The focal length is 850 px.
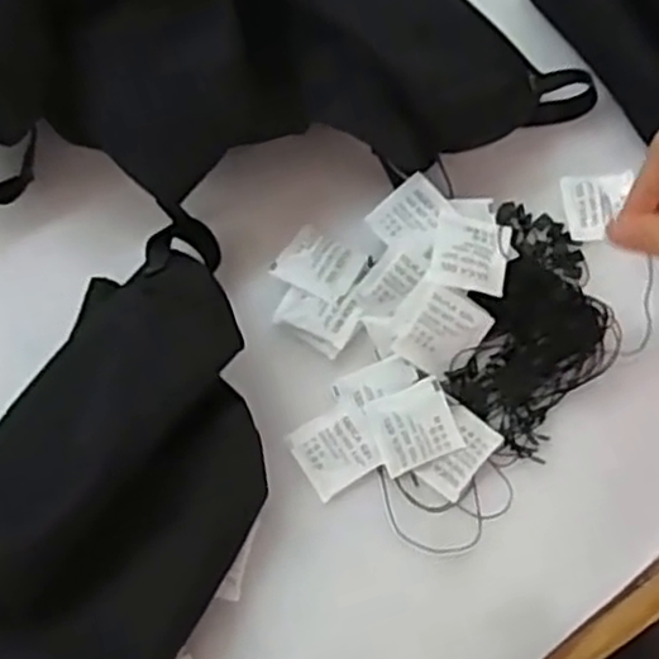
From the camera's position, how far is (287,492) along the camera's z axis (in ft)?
1.39

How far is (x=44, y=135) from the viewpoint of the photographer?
1.595 feet

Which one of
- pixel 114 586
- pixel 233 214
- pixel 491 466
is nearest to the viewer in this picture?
pixel 114 586

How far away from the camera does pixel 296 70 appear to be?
1.471 ft

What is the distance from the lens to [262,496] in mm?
411

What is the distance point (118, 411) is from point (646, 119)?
1.046 ft

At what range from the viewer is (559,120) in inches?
19.09

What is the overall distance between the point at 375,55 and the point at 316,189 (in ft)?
0.30

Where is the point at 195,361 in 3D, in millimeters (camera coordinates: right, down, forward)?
(-62, 15, 399)

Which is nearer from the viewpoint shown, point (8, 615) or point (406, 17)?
point (8, 615)

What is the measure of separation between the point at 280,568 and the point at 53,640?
0.10 m

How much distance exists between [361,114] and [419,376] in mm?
138

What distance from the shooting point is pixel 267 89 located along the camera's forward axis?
451mm

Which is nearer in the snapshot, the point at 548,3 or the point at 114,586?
the point at 114,586

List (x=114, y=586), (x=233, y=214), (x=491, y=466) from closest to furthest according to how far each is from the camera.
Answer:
1. (x=114, y=586)
2. (x=491, y=466)
3. (x=233, y=214)

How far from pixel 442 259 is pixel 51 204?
221mm

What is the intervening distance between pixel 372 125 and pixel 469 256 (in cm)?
8.4

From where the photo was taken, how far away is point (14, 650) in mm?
375

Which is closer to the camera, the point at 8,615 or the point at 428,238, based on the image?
the point at 8,615

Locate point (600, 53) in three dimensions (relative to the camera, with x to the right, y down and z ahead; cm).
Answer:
(15.5, -15.7, 48.7)

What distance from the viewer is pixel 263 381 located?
0.45 meters

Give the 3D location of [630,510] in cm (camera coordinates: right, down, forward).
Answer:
(15.1, 9.1, 41.6)

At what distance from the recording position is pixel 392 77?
16.71 inches
